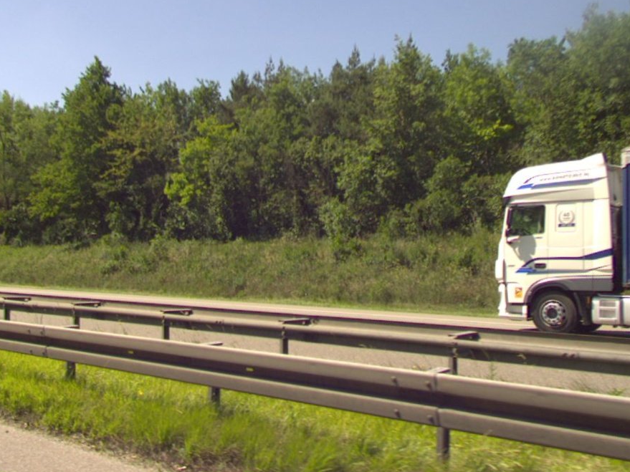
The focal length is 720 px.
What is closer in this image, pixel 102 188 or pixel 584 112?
pixel 584 112

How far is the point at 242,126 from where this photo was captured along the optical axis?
50086mm

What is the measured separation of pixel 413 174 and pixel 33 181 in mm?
34522

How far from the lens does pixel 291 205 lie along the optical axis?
43033mm

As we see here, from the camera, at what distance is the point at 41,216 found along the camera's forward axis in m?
55.7

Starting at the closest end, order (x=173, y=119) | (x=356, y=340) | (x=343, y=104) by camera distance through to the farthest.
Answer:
1. (x=356, y=340)
2. (x=343, y=104)
3. (x=173, y=119)

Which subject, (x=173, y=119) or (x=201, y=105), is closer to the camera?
(x=173, y=119)

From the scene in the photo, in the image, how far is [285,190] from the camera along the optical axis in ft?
150

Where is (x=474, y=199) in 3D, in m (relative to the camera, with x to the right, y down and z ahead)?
(7.30, -1.64, 33.98)

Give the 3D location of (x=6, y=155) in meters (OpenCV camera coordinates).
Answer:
(-26.39, -6.65, 58.82)

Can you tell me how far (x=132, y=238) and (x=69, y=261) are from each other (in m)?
4.71

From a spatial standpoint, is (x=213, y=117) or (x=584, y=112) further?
(x=213, y=117)

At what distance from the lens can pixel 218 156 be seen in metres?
41.3

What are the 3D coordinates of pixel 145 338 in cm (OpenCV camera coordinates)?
(-298, 174, 1225)

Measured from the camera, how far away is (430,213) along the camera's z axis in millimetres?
35205

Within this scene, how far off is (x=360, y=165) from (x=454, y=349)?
3046cm

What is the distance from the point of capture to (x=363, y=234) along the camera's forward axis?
138 ft

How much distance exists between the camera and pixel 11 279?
1934 centimetres

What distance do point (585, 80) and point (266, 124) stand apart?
1816 centimetres

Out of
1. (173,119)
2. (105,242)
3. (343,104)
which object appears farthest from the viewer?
(173,119)

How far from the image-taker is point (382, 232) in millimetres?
36548

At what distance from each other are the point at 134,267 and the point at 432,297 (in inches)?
764

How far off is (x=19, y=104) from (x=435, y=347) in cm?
5869
